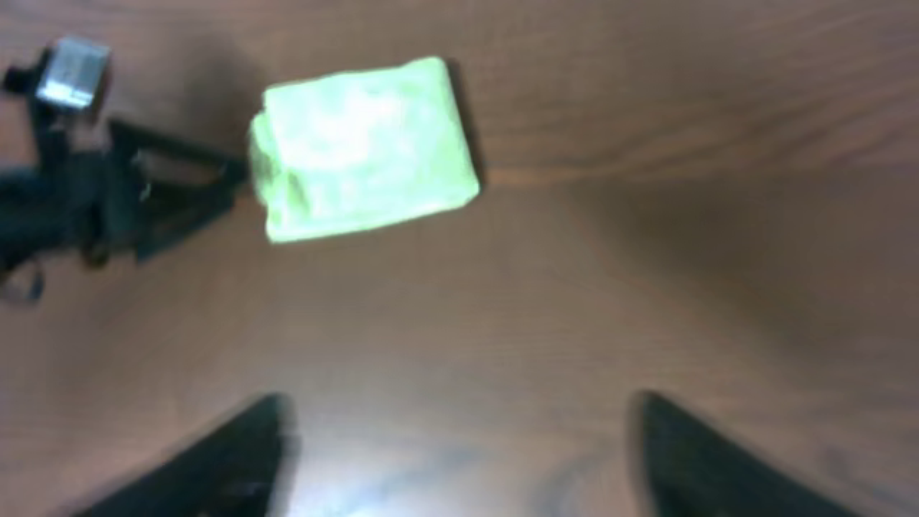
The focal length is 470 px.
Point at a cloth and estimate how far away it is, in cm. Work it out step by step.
Location: (359, 150)
Edges: (253, 170), (463, 131)
Size in pixels = sqrt((463 - 253)^2 + (170 - 131)^2) = 214 px
Actual size: about 15.7 cm
Distance = focal length * actual size / size in pixels = 470 * 15.7 / 214 = 34.5 cm
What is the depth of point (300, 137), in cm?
31.8
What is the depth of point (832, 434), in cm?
27.5
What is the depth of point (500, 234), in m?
0.332
